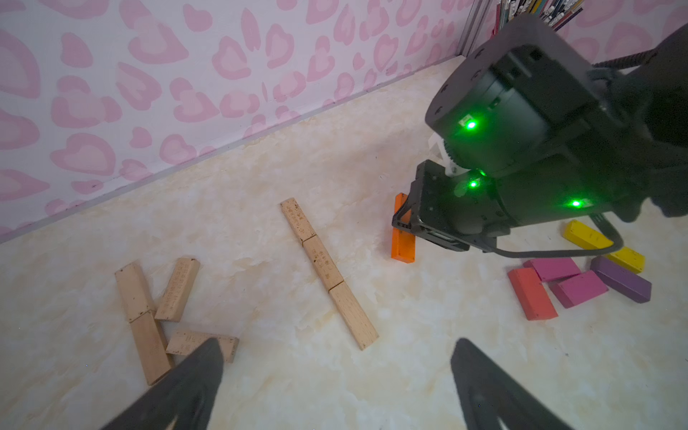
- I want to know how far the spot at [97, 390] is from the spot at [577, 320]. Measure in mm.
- About 577 millimeters.
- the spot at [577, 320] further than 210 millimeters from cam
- Yes
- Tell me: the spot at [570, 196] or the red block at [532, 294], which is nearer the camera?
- That would be the spot at [570, 196].
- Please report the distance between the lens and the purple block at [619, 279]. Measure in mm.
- It's roughly 319 millimeters from the lens.
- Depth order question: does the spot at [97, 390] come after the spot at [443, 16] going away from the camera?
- No
